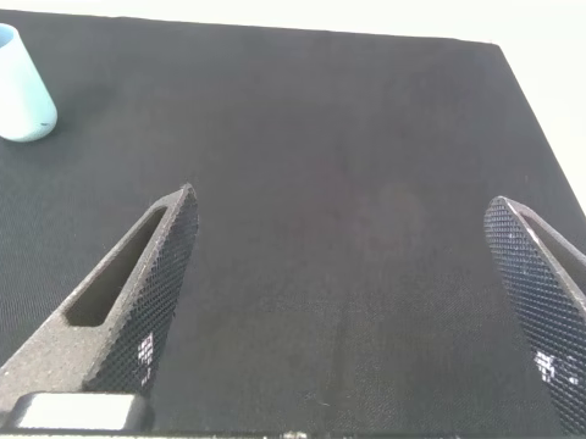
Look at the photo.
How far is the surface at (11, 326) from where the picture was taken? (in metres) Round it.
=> 0.32 m.
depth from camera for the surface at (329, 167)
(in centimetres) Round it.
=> 44 cm.
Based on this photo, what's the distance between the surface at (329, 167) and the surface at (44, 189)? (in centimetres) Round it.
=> 29 cm.
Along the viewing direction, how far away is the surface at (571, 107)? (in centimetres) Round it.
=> 53 cm.
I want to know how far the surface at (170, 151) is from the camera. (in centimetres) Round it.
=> 45 cm.
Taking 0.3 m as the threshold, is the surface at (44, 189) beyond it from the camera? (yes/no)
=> Yes.
